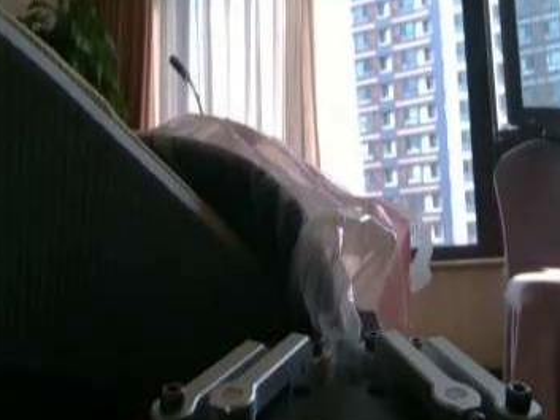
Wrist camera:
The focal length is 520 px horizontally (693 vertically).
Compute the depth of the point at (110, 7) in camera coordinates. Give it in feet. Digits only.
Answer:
11
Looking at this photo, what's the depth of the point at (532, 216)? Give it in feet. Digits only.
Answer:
8
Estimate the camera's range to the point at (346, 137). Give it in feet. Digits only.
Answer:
10
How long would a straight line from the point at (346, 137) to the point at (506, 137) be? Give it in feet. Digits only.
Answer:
3
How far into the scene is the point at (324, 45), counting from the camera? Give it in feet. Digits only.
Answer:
9
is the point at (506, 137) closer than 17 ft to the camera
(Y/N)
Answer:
Y
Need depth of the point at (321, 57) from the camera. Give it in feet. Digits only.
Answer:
9
